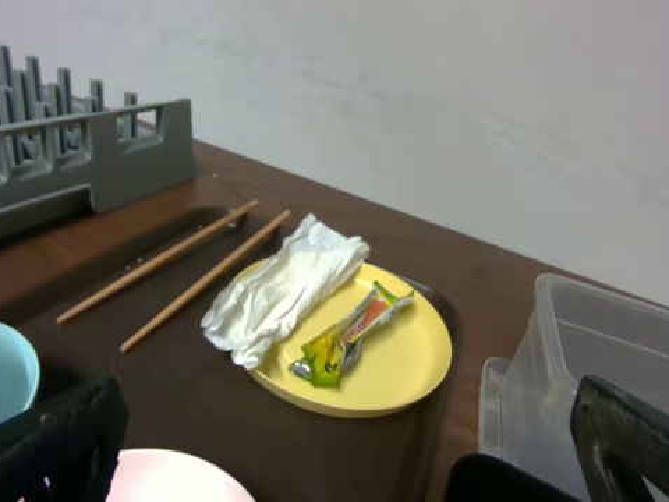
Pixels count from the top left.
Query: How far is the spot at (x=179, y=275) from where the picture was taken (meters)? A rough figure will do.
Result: 0.40 m.
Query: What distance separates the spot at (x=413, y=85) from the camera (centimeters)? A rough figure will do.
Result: 56 cm.
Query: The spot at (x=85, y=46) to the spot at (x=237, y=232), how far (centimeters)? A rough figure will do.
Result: 47 cm.
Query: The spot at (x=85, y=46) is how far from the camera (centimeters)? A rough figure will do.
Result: 71 cm.
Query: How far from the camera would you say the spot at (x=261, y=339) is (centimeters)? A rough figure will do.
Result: 33 cm.
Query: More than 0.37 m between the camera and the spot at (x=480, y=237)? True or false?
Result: True.
